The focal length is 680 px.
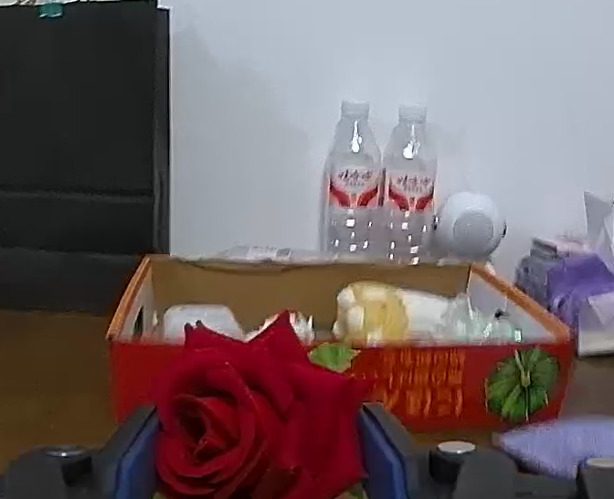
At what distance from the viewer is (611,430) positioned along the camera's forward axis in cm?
37.9

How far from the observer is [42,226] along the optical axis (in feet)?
2.201

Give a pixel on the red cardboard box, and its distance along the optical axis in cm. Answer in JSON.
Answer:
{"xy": [450, 378], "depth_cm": 45.4}

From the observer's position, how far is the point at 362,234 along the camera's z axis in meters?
0.771

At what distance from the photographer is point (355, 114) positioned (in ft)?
2.465

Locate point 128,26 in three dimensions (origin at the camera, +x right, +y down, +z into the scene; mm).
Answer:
(-177, -224, 641)

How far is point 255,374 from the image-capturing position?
0.145 meters

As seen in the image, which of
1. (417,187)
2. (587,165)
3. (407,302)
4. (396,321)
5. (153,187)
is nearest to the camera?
(396,321)

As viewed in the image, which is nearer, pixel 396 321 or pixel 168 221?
pixel 396 321

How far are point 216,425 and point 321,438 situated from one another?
0.023 metres

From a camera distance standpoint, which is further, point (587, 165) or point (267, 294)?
point (587, 165)

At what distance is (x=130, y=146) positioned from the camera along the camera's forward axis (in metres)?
0.660

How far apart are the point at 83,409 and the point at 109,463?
39.9 cm

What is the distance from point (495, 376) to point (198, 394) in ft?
1.162

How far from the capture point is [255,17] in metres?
0.756

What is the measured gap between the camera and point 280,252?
2.409 ft

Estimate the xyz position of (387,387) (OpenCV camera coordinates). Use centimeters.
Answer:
(5.5, 9.2, 45.0)

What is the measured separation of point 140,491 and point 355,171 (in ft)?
2.147
